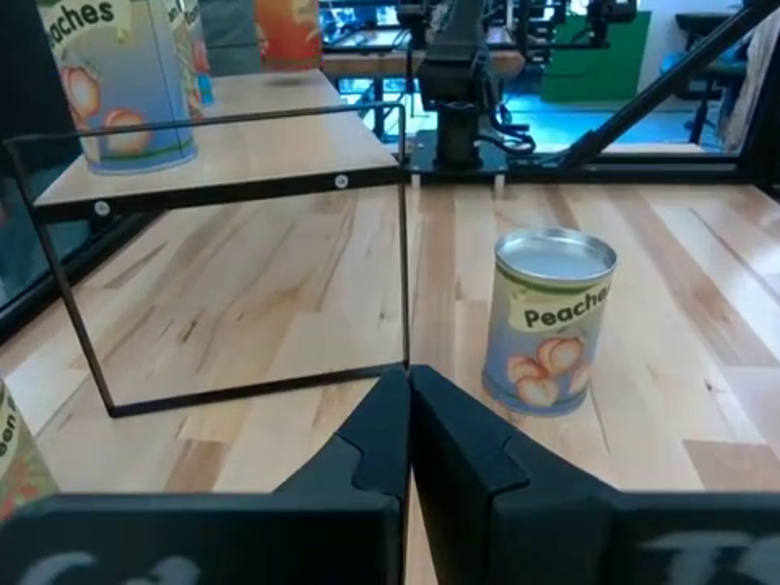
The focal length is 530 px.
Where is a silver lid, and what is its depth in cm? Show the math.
Location: (554, 254)
Opposite edges: (496, 255), (615, 255)
Span in pixels = 615 - 496 = 119 px
Real span: about 6.6 cm
Distance = focal length * real span / span in pixels = 530 * 6.6 / 119 = 29.4 cm
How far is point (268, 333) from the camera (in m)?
0.417
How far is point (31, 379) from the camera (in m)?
0.380
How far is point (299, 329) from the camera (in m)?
0.422
